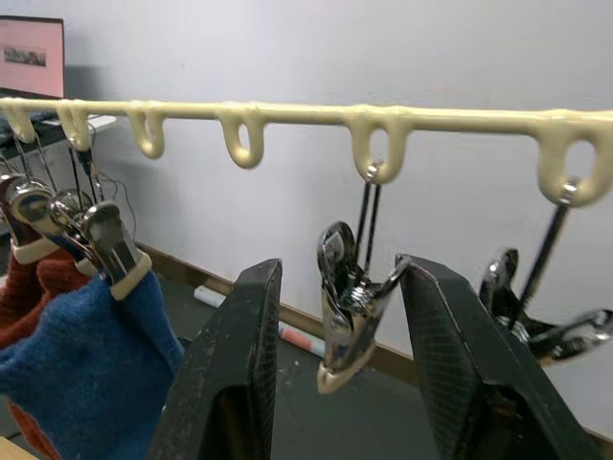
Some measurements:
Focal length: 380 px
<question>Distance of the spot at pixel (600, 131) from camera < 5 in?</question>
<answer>yep</answer>
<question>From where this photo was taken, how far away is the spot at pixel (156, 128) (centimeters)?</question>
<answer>13 cm</answer>
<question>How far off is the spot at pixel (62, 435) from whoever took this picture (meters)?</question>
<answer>0.16 m</answer>
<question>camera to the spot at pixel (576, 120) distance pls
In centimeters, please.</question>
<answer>9 cm</answer>
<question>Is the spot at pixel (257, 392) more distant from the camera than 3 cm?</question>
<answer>yep</answer>
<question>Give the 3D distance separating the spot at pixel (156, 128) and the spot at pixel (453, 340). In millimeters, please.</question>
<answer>113 mm</answer>
